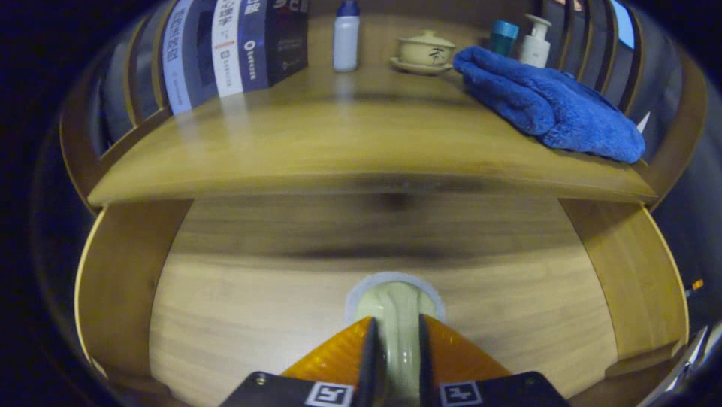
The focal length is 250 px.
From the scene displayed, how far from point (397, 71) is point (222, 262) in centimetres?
33.9

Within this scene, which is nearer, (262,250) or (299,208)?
(262,250)

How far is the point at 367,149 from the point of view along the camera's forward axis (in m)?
0.124

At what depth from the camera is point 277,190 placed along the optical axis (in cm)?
11.0

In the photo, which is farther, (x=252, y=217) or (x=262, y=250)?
(x=252, y=217)

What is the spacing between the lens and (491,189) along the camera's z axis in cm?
11.2

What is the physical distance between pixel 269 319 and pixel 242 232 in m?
0.105

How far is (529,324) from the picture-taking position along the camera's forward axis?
14.3cm

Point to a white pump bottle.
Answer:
(536, 40)

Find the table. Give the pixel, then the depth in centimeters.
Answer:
(367, 151), 12.3 centimeters

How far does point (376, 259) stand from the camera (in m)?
0.201

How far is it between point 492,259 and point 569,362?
0.468 feet

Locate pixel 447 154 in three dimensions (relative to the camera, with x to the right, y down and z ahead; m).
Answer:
(0.045, -0.031, 0.123)

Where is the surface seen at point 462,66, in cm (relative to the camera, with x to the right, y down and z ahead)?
(9.8, -17.2, 20.7)

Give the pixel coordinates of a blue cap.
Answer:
(348, 8)

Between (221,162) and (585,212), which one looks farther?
(585,212)

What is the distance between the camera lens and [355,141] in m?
0.131

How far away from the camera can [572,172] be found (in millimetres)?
119

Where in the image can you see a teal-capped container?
[502,36]

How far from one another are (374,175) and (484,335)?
0.514 ft

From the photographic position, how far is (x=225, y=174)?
0.112 m

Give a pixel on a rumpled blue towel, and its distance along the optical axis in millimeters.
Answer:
(550, 102), 117 millimeters
